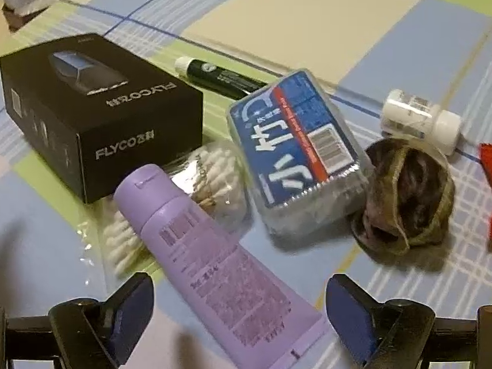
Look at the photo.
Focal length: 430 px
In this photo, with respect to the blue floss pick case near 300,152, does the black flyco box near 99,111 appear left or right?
Left.

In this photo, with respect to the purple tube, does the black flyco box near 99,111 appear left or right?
Left.

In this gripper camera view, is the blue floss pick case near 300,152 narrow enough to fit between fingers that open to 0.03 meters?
No.

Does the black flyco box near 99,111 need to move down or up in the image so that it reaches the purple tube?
Down.

